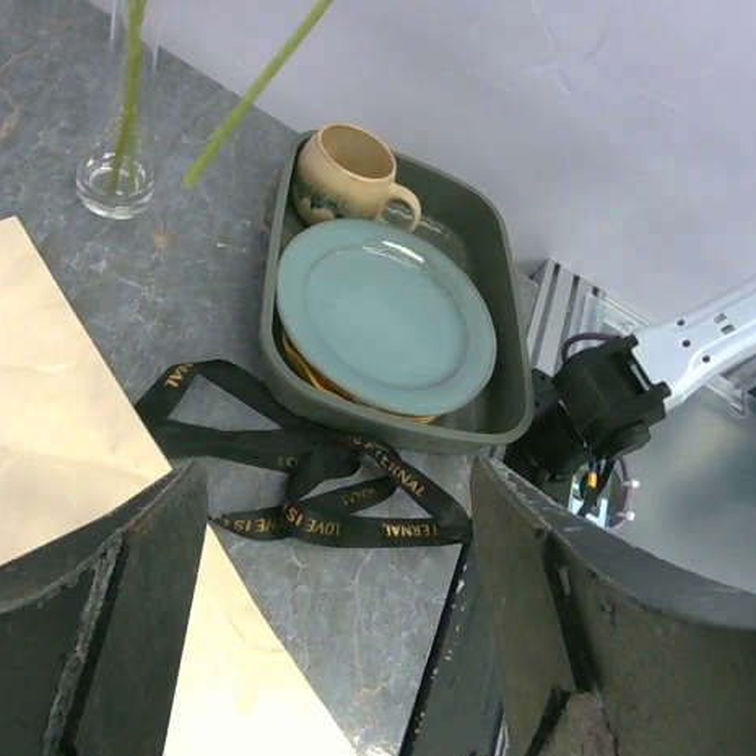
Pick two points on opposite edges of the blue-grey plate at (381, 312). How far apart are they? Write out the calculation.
Physical span ≈ 21.7 cm
Opposite edges: (296, 239), (476, 394)
Span in pixels = √((476 - 296)² + (394 - 239)²) = 238 px
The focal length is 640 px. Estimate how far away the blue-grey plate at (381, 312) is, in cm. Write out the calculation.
Distance from the camera = focal length × physical span / span in pixels = 640 × 21.7 / 238 = 58.4 cm
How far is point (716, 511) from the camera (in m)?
0.68
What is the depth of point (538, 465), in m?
0.60
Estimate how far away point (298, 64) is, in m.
0.76
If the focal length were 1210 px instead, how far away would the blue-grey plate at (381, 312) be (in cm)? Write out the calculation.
Distance from the camera = focal length × physical span / span in pixels = 1210 × 21.7 / 238 = 110.3 cm
